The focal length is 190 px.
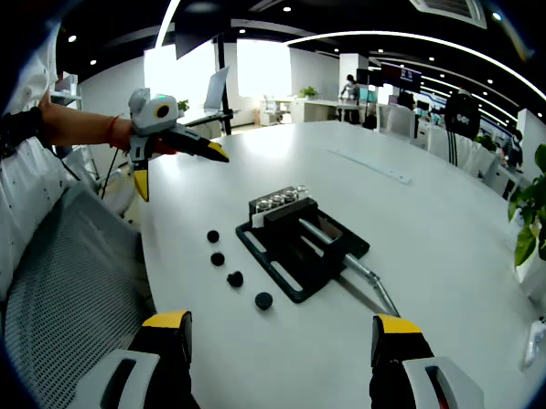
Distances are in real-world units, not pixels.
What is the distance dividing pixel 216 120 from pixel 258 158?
49.2 centimetres

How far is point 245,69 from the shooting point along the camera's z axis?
4.026 m

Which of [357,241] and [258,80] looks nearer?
[357,241]

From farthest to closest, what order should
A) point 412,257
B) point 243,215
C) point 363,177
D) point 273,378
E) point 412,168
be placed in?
point 412,168 > point 363,177 > point 243,215 > point 412,257 > point 273,378

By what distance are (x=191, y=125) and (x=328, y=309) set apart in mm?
899

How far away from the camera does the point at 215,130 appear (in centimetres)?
123.7

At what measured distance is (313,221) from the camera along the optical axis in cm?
26.5

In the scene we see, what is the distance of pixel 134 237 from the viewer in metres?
0.291

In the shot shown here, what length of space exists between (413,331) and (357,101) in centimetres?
462.8

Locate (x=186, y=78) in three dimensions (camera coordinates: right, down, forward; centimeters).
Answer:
(-189.0, -283.5, 329.5)

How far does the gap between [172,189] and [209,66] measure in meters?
4.508

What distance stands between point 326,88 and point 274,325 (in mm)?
6709

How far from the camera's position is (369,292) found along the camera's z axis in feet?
0.626

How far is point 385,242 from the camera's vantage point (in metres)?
0.259

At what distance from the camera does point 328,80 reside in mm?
5237

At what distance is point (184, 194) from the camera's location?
405 mm

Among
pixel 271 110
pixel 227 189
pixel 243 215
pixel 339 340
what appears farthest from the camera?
pixel 271 110

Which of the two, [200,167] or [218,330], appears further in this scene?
[200,167]

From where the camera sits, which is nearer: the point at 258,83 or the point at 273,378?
the point at 273,378

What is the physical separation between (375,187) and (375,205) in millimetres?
84

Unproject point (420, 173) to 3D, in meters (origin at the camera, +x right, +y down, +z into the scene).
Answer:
(0.477, -0.114, 0.497)

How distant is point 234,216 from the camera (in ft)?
1.069

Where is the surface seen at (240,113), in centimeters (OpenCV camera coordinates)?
(-84.7, -236.4, 458.4)
